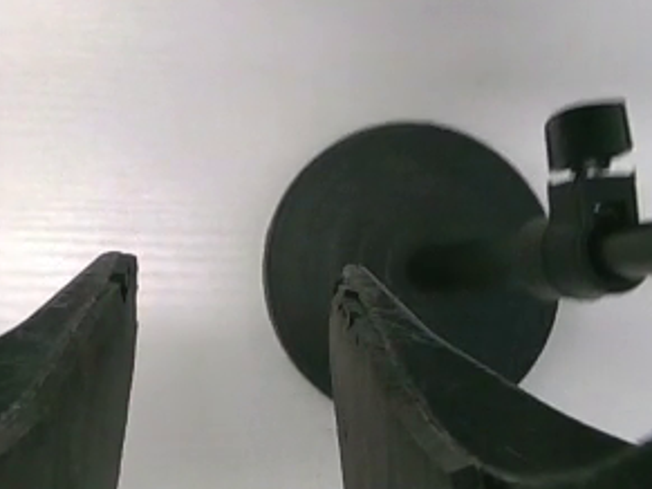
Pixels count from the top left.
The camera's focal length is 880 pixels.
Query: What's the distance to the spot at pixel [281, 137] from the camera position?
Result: 338 millimetres
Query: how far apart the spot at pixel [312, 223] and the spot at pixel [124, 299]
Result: 192 millimetres
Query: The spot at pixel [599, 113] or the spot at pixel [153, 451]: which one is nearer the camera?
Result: the spot at pixel [599, 113]
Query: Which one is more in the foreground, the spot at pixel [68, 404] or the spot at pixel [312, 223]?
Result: the spot at pixel [68, 404]
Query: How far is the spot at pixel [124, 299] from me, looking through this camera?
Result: 137 millimetres
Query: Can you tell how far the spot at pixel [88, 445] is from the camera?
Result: 108 millimetres
